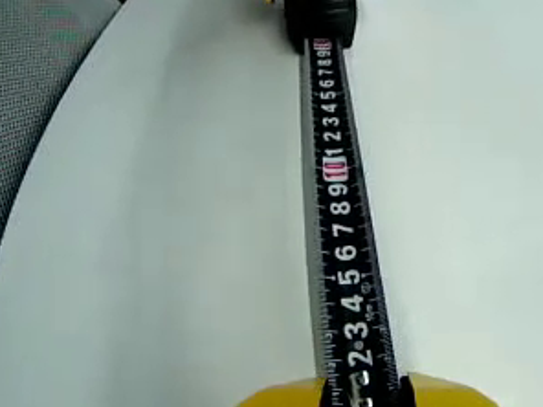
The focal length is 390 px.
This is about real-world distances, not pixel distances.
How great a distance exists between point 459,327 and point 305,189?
8.7 centimetres

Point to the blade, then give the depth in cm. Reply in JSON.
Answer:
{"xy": [343, 244], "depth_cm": 13.9}

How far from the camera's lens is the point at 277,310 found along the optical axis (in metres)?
0.150

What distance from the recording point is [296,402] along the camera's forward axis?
89 millimetres

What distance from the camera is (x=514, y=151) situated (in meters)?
0.165

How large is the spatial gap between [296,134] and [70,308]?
0.145m

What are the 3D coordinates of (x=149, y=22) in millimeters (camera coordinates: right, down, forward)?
(-118, -160, 316)

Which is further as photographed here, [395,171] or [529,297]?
[395,171]

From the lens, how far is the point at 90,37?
1.116 ft

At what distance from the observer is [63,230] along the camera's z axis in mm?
199

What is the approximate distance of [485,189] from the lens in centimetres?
15.7

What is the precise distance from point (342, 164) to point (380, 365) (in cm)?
8.5

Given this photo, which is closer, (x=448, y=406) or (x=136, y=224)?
(x=448, y=406)

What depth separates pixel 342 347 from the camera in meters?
0.120

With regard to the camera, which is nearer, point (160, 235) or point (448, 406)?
point (448, 406)

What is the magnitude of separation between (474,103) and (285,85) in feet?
0.359

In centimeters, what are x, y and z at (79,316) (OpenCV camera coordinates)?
(-9.5, 5.3, 16.7)

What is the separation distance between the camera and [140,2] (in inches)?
13.97
